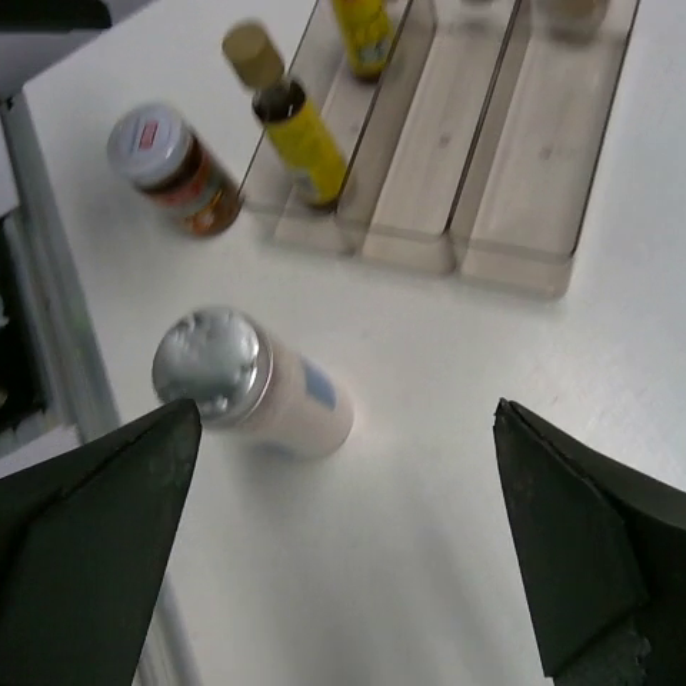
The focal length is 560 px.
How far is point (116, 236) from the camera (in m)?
0.500
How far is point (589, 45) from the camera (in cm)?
43.5
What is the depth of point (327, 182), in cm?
41.5
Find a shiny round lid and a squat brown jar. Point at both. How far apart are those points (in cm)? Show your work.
Shiny round lid: at (213, 358), depth ≈ 26.3 cm
Squat brown jar: at (156, 150), depth ≈ 38.6 cm
Offset across the image ≈ 16.1 cm
Depth offset = 38.6 - 26.3 = 12.3 cm
Straight-line distance = sqrt(offset across the image^2 + depth offset^2) = sqrt(16.1^2 + 12.3^2) = 20.3 cm
